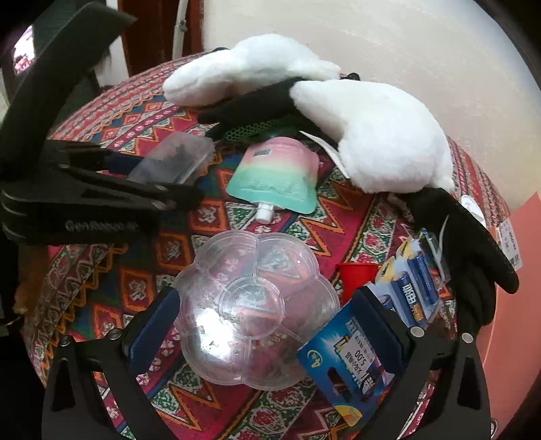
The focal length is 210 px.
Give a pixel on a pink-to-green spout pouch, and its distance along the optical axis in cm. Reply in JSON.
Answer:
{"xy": [277, 173], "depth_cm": 17.6}

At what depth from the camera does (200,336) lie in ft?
0.354

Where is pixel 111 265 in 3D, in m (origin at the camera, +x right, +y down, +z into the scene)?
(-0.135, 0.033, 0.141)

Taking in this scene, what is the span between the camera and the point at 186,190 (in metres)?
0.139

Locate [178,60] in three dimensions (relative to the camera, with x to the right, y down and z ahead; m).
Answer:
(-0.282, -0.533, 0.457)

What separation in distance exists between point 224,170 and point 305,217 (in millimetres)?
92

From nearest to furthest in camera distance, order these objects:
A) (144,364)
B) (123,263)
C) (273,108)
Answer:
(144,364), (123,263), (273,108)

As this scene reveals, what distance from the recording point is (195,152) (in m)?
0.172

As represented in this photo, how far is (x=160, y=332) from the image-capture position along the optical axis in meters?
0.081

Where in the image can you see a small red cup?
(357, 272)

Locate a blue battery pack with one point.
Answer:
(338, 357)

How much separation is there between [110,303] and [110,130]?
11.40 inches

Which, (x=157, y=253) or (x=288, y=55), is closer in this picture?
(x=157, y=253)

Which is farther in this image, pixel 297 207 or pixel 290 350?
pixel 297 207

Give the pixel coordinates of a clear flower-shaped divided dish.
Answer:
(250, 305)

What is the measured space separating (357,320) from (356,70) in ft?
2.164

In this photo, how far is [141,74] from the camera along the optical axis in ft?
1.299

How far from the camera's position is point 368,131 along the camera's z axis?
137 millimetres

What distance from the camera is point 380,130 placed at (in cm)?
13.3

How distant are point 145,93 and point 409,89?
673 millimetres

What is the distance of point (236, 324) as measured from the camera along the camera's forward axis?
0.111 metres
